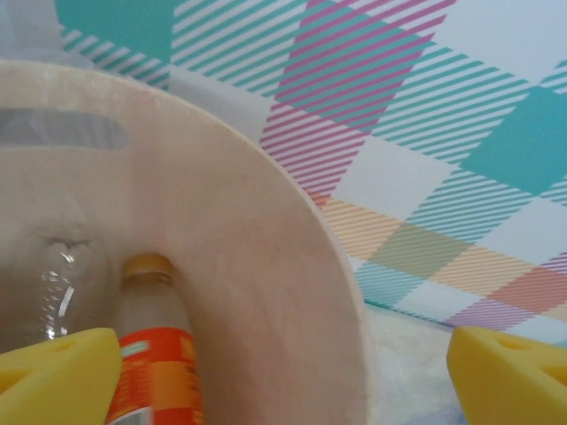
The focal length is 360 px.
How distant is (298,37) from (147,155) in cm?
13.5

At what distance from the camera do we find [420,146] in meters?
0.31

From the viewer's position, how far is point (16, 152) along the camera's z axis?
20.0 cm

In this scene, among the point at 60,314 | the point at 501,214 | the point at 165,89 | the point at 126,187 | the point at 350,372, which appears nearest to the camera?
the point at 350,372

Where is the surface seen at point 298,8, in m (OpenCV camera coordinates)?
(0.010, -0.137, 0.238)

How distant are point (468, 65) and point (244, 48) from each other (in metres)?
0.16

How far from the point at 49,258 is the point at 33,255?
1.0 centimetres

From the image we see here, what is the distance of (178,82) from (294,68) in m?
0.10

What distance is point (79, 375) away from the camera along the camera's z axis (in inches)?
2.98

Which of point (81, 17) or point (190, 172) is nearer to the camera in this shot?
point (190, 172)

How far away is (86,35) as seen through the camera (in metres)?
0.27

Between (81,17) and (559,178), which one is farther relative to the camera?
(559,178)

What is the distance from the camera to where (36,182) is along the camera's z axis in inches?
8.53

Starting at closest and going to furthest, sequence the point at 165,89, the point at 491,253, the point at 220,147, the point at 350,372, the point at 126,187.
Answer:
the point at 350,372, the point at 220,147, the point at 126,187, the point at 165,89, the point at 491,253

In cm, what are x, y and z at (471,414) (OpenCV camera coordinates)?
(4.5, 4.8, 8.4)

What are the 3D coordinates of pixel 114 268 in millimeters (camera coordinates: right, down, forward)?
(-128, 42, 268)

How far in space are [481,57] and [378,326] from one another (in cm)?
36.1

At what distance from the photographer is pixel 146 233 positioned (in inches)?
10.16

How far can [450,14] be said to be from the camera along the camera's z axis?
229 millimetres

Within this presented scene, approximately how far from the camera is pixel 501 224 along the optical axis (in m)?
0.37

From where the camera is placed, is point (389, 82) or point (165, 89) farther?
point (165, 89)

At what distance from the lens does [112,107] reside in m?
0.20

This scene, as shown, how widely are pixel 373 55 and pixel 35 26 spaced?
25.9 centimetres
